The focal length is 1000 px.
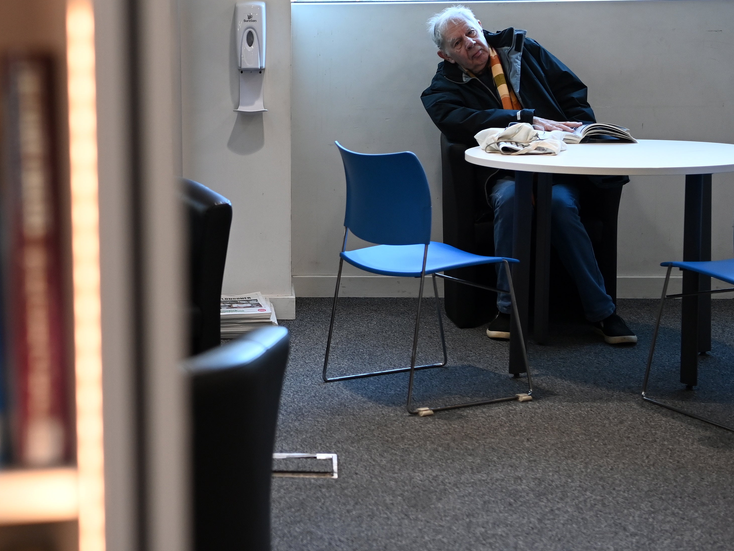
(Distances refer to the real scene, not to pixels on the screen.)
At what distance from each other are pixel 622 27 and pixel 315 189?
172cm

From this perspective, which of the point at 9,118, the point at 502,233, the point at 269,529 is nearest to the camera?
the point at 9,118

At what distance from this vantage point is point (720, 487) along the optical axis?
2.84 m

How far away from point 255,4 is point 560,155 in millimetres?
1548

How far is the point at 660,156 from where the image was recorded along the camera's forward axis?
3.76m

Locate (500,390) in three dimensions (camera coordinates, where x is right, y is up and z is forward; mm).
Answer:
(474, -412, 3664)

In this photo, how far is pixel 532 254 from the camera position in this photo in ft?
14.3

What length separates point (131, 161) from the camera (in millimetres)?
656

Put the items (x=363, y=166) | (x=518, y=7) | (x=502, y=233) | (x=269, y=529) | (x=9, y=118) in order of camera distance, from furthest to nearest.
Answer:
(x=518, y=7) > (x=502, y=233) > (x=363, y=166) > (x=269, y=529) > (x=9, y=118)

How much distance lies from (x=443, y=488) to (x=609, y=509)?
430 millimetres

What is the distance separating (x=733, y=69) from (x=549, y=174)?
5.32 ft

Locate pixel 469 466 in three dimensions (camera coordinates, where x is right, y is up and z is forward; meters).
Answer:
(0.29, -0.55, 2.95)

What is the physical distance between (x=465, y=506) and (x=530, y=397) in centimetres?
96

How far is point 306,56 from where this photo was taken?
16.6 ft

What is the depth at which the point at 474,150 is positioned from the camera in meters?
4.03

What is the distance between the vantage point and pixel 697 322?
3.70 m

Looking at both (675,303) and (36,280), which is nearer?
(36,280)

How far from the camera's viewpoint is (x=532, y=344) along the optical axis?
431cm

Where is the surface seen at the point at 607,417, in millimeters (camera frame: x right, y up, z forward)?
(787, -466, 3406)

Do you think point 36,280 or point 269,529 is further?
point 269,529

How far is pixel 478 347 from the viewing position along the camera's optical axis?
4248mm

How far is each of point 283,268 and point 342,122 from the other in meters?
0.90

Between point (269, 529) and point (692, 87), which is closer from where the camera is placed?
point (269, 529)
